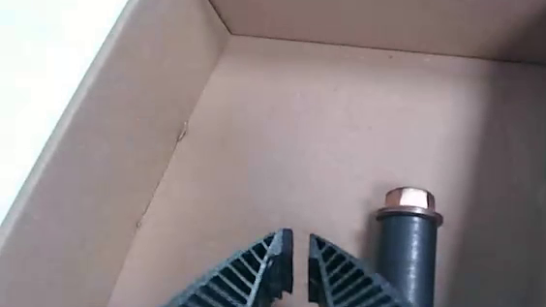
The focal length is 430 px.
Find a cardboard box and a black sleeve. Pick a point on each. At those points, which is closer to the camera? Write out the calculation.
Cardboard box: pixel (98, 162), depth ≈ 16.3 cm
Black sleeve: pixel (411, 278), depth ≈ 14.2 cm
Depths: 14.2 < 16.3
Closer to the camera: black sleeve
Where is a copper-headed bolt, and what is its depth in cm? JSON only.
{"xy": [409, 201], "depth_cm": 15.4}
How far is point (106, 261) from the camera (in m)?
0.176
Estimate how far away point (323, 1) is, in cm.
18.7
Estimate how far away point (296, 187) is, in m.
0.185
